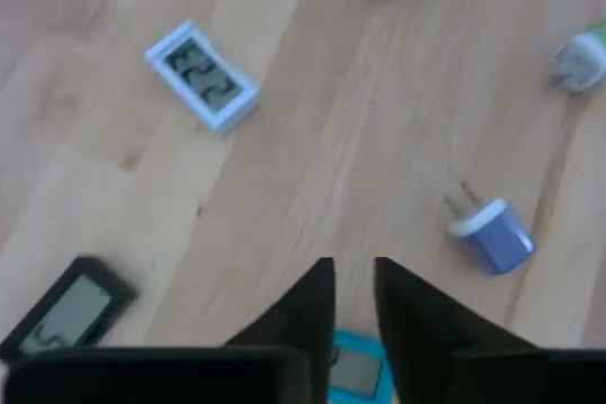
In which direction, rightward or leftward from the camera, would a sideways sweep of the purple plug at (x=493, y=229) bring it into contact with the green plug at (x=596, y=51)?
Rightward
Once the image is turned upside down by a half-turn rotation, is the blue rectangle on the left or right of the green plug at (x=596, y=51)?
Right
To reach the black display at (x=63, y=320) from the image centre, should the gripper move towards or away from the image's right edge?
Away from
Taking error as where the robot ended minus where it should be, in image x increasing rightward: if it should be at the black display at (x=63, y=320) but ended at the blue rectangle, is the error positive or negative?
Positive
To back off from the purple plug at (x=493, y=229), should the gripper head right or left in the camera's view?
Left
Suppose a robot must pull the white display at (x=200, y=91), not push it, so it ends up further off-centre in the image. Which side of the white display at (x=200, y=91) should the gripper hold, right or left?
Left
